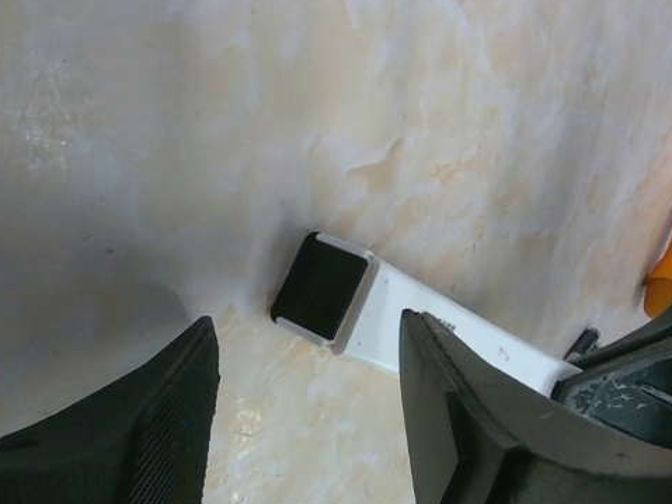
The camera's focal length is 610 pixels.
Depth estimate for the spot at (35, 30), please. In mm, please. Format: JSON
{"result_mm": 105}

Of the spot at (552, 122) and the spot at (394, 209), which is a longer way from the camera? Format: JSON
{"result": "spot at (552, 122)"}

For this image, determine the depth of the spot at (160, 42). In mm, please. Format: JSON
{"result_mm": 124}

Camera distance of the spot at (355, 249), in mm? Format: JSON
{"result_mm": 174}

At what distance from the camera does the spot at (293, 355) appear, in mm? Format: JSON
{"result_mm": 189}

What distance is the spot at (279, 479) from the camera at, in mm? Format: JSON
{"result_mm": 203}

